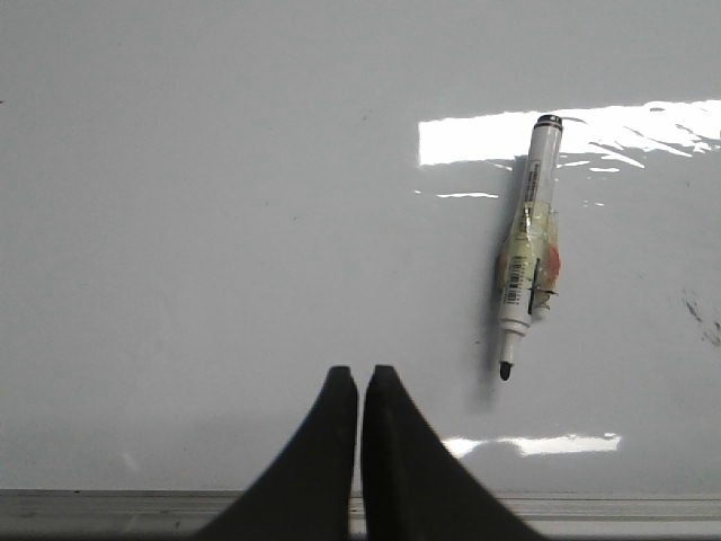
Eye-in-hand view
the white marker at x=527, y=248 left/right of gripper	right
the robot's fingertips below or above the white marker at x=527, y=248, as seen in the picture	below
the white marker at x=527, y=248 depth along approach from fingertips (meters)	0.145
